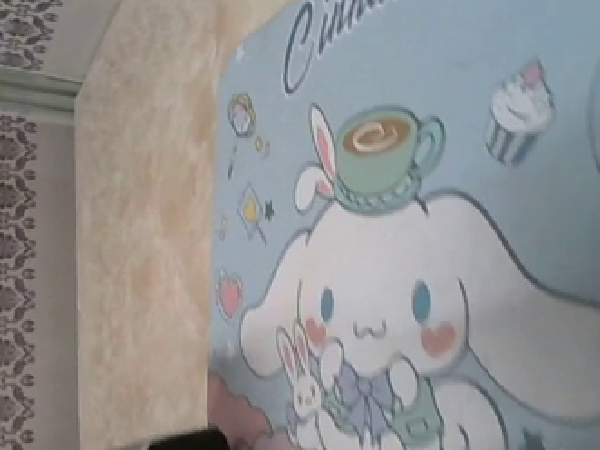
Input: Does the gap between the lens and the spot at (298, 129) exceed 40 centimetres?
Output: nope
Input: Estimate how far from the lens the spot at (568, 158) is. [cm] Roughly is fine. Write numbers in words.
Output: eleven centimetres
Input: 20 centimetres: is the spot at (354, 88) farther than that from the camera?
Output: nope
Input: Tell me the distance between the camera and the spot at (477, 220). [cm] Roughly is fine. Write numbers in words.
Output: thirteen centimetres
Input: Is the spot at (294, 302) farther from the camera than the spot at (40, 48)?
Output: nope
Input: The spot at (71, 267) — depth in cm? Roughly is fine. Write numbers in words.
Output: eighty centimetres
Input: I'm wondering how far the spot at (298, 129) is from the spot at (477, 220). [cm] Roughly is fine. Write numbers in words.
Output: six centimetres
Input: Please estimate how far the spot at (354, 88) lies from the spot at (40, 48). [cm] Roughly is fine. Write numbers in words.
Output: seventy centimetres
